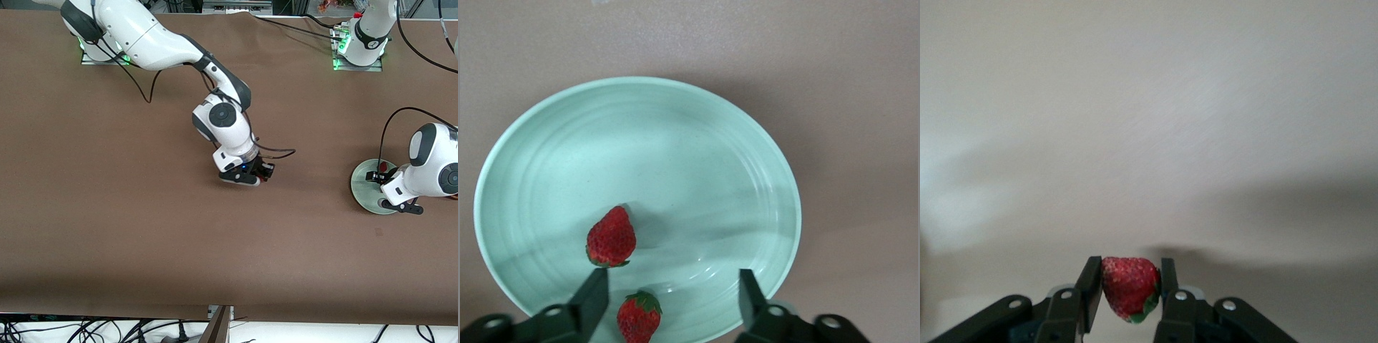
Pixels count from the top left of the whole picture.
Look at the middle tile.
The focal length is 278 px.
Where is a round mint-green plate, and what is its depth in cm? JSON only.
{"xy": [675, 143], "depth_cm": 17.3}
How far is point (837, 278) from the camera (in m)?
0.23
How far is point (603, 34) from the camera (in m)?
0.15
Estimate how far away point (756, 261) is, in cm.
19.8
